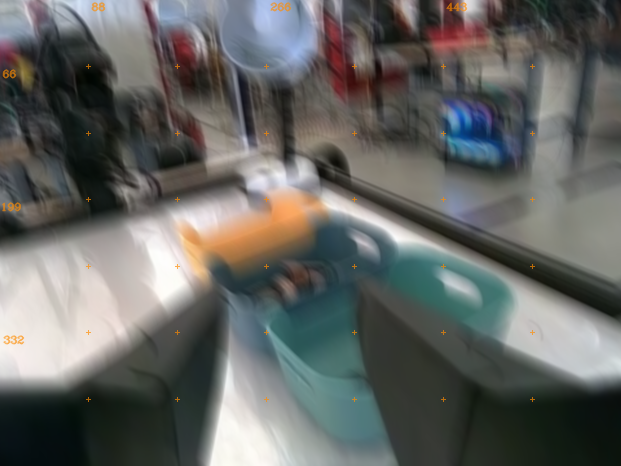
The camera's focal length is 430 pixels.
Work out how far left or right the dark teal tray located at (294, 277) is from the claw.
Right by 0.031 meters
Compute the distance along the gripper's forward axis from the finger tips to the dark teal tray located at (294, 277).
About 0.277 meters
